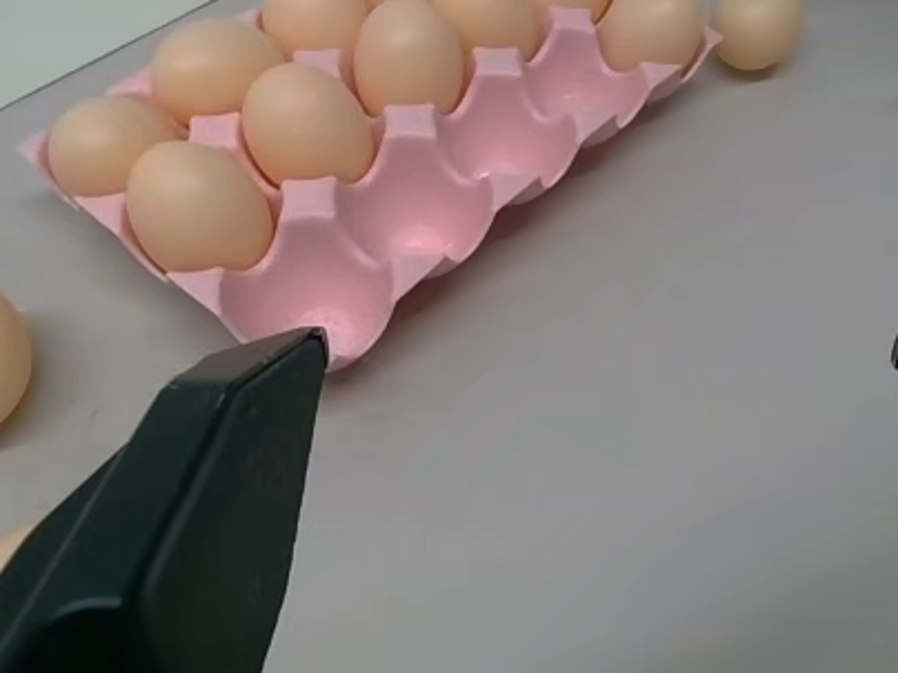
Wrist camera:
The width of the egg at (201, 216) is 1.5 inches.
